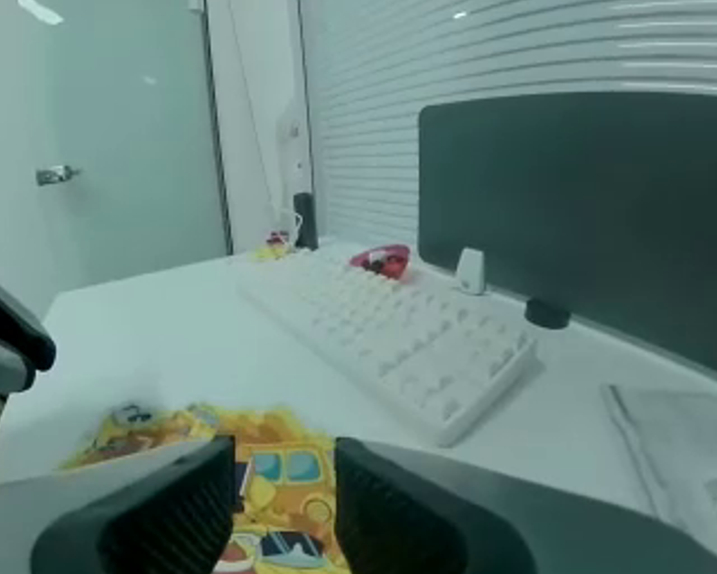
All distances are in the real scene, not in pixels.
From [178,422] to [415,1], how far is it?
67.2 centimetres

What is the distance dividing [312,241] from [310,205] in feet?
0.238

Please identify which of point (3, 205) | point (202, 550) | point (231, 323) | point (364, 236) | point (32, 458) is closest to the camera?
point (202, 550)

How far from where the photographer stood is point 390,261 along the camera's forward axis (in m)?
0.526

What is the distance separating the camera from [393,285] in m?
0.396

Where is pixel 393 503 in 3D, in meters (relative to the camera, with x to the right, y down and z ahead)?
(0.011, 0.055, 0.080)

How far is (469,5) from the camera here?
1.328ft

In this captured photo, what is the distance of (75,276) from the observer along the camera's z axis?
1296 mm

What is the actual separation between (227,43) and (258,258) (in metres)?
1.519

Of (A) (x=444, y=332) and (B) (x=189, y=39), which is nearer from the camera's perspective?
(A) (x=444, y=332)

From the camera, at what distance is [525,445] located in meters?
0.234

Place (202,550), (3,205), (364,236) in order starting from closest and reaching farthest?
1. (202,550)
2. (364,236)
3. (3,205)

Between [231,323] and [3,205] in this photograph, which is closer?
[231,323]

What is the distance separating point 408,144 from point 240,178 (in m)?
1.407

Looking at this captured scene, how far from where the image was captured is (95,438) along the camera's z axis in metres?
0.205

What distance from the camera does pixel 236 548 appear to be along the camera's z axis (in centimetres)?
15.1

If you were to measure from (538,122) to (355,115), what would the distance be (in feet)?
1.339

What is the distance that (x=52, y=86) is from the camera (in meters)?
1.001

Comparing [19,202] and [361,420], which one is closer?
[361,420]

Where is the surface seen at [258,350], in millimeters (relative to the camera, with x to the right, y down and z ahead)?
(-104, 69, 344)

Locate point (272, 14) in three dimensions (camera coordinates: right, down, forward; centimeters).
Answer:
(-38.5, -144.1, 144.2)

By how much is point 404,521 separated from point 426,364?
0.208 m

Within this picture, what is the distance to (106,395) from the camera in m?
0.252
